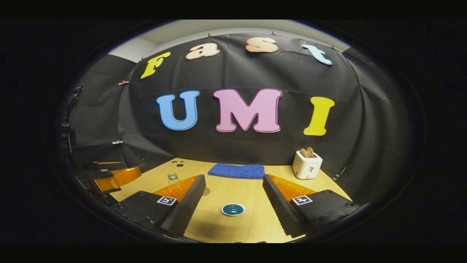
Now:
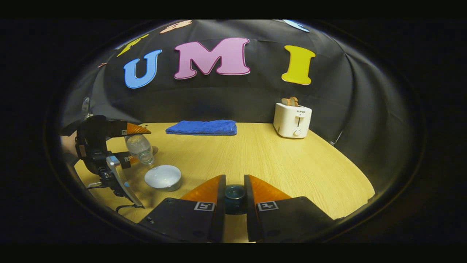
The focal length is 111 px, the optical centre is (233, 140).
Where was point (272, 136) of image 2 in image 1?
[291, 178]
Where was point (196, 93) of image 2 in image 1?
[234, 143]
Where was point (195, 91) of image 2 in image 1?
[233, 141]
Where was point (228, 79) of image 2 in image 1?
[262, 134]
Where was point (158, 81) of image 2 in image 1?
[195, 124]
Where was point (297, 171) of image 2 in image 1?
hidden
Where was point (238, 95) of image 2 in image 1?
[268, 146]
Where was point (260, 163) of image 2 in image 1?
hidden
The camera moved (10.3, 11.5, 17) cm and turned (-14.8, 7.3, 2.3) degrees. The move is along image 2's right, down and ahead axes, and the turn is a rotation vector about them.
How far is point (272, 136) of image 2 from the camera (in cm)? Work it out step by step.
Match in image 1: (291, 178)
Lens distortion: too large to triangulate
Depth by eye ~ 43.6 cm
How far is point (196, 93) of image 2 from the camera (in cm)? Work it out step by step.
Match in image 1: (234, 143)
Lens distortion: too large to triangulate
Depth by eye ~ 48.7 cm
